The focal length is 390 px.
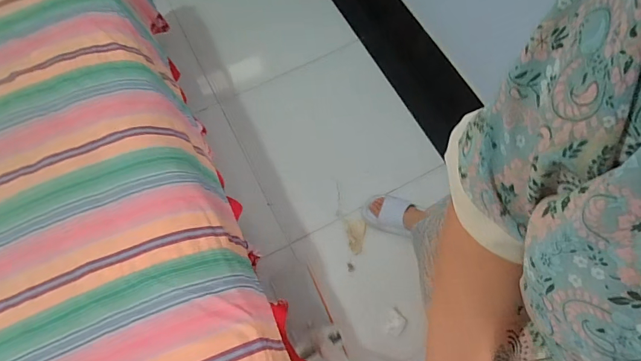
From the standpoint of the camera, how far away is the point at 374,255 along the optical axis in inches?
48.30

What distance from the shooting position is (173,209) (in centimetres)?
78.5

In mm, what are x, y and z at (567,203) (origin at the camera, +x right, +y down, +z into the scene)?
(135, 13, 214)

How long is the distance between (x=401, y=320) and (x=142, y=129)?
2.854 ft

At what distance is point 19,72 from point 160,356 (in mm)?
743

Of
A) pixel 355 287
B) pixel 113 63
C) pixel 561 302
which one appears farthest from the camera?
pixel 355 287

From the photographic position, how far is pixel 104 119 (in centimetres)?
84.4

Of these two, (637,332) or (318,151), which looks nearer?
(637,332)

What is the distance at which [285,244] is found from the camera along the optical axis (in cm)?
124.7

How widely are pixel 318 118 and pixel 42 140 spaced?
2.987 ft

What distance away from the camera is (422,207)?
1.240 metres

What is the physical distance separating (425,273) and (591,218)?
1.905 ft

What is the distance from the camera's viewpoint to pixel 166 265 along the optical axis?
739mm

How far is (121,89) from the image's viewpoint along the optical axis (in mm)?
899

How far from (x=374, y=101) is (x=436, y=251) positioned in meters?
0.984

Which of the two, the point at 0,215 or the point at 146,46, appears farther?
the point at 146,46

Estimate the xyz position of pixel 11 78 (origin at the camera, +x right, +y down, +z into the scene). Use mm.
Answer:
(-725, -238, 914)

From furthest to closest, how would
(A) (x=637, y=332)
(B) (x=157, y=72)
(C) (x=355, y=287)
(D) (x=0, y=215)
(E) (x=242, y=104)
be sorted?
(E) (x=242, y=104) > (C) (x=355, y=287) > (B) (x=157, y=72) > (D) (x=0, y=215) > (A) (x=637, y=332)

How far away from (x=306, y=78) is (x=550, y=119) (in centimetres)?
135.5

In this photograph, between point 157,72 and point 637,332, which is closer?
point 637,332

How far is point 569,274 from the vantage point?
0.701 ft

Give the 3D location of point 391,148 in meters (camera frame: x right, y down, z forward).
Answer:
(0.291, -0.133, 1.602)

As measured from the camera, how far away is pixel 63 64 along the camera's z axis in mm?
903
